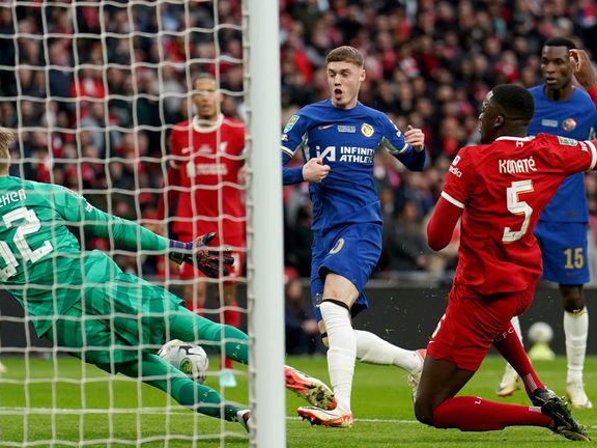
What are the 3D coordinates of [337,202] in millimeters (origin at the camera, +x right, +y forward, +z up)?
(243, 15847, 133)

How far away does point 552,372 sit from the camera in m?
25.4

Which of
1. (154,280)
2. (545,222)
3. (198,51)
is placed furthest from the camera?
(198,51)

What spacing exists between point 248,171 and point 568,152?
260 centimetres

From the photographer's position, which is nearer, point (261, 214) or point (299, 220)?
point (261, 214)

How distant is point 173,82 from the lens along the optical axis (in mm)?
35641

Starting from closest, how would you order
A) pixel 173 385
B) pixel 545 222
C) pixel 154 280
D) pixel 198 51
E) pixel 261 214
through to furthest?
pixel 261 214 → pixel 173 385 → pixel 545 222 → pixel 154 280 → pixel 198 51

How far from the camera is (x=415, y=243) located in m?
33.0

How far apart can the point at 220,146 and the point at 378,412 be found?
579 centimetres

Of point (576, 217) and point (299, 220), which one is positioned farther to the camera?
point (299, 220)

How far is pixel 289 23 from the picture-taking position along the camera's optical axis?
40.8 metres

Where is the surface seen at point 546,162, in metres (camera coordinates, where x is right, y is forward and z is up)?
(1.28, 13.10, 0.32)

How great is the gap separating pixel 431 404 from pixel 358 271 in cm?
223

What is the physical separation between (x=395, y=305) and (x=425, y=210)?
16.5m

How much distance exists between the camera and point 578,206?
62.5 ft

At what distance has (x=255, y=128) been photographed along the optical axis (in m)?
11.0

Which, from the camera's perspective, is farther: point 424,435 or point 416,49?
point 416,49

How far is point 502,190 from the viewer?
13018mm

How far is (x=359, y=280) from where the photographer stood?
15.4 meters

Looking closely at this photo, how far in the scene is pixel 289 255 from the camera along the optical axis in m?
32.4

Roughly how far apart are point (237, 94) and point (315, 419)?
2.67m

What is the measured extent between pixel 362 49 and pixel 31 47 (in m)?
9.39

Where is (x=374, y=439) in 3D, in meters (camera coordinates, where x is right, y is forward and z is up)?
(0.43, 14.19, -1.20)
